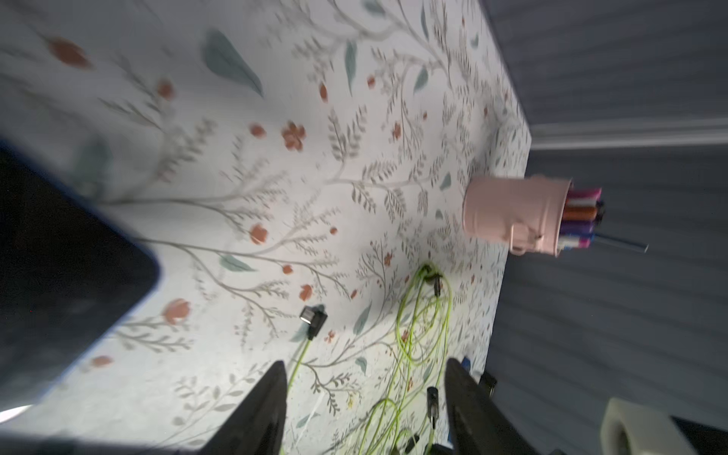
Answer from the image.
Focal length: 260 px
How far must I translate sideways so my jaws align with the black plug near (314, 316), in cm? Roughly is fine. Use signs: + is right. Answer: -4
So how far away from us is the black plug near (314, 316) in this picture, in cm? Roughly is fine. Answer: 19
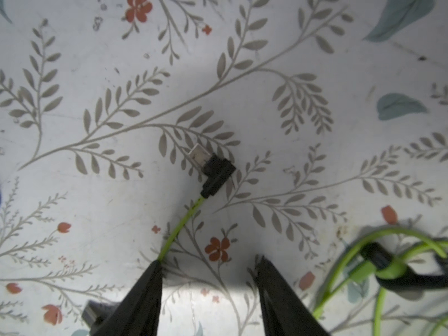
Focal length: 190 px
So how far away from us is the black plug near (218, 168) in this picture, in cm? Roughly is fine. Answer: 9
